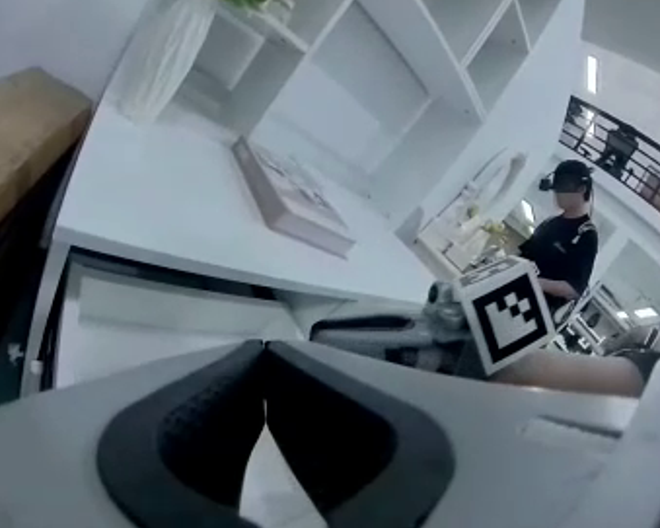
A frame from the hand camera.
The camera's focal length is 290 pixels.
[request] More than 200 mm between the camera and pixel 248,236? (Y/N)
[reply] Y
[request] What's the distance between pixel 222,78 and pixel 503,113?
[reply] 1530 mm
[request] Distance of pixel 261,225 from the lens?
[reply] 386 mm
[request] Camera distance of pixel 503,113?
[reply] 1439 mm
[request] When you look at this picture and think about how far things are from the camera, which would you say is nearer, pixel 476,162 or pixel 222,78?
[reply] Pixel 222,78
